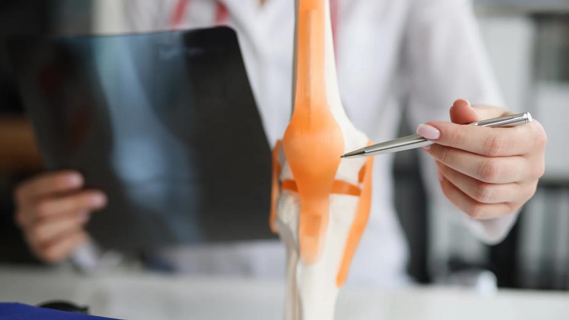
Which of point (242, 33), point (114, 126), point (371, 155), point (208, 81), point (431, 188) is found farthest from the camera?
point (431, 188)

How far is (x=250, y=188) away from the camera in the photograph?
358 millimetres

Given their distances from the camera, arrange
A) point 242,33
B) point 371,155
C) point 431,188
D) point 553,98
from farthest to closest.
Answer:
1. point 553,98
2. point 431,188
3. point 242,33
4. point 371,155

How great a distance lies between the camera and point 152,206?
1.34ft

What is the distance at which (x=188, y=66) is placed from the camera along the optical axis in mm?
286

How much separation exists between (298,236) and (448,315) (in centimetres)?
19

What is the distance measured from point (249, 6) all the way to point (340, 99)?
236 mm

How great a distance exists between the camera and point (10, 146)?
1220 mm

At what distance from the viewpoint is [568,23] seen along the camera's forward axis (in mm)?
1094

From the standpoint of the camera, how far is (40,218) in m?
0.48

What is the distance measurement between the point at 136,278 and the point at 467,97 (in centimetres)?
37

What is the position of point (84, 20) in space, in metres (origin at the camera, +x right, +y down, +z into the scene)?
(-0.55, -0.38, 1.25)

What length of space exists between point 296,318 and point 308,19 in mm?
162

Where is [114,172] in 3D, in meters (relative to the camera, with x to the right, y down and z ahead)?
(-0.14, 0.01, 0.39)

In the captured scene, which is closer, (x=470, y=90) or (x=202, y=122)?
(x=202, y=122)

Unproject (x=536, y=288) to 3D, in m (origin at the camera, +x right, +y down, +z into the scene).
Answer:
(0.61, 0.31, 1.10)

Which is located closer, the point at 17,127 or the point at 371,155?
the point at 371,155

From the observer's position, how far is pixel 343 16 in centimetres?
48

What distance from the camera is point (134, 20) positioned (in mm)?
455

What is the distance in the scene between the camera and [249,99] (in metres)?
0.28

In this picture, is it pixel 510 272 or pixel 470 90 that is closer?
pixel 470 90

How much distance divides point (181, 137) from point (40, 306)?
0.14 meters

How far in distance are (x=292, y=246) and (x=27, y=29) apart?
4.35 ft
